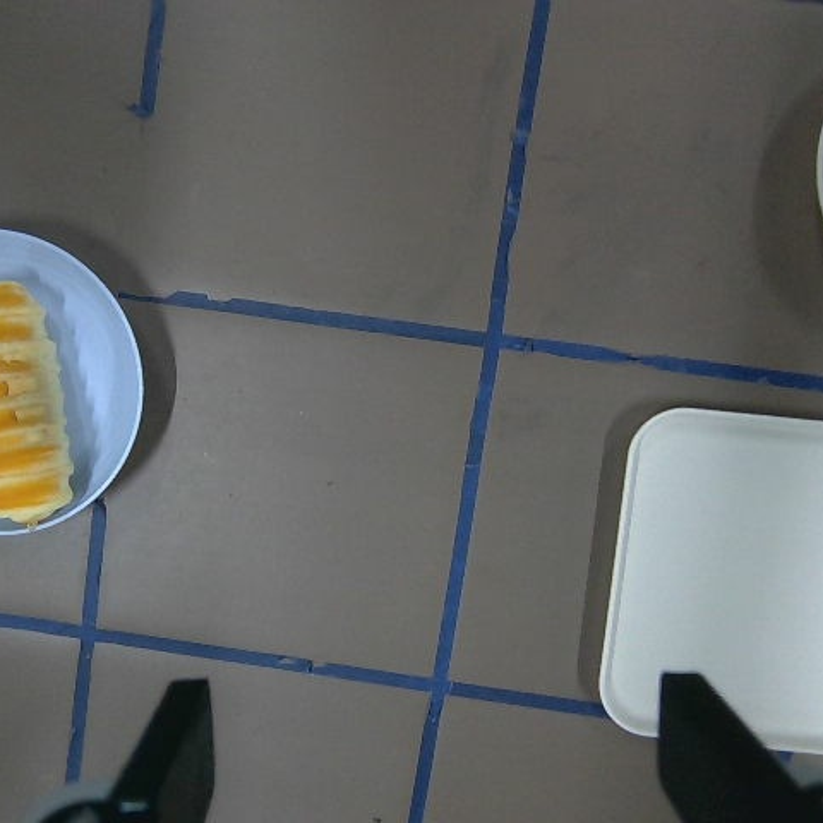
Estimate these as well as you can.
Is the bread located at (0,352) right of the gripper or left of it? left
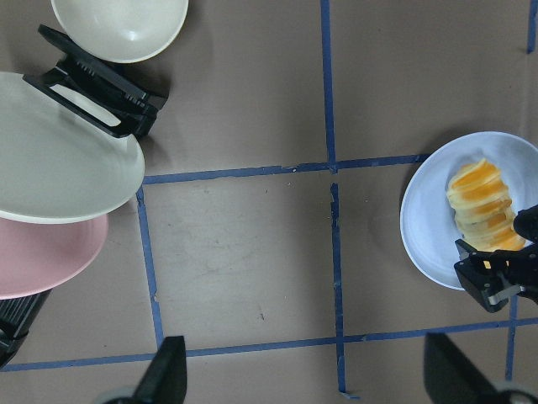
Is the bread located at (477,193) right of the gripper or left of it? right
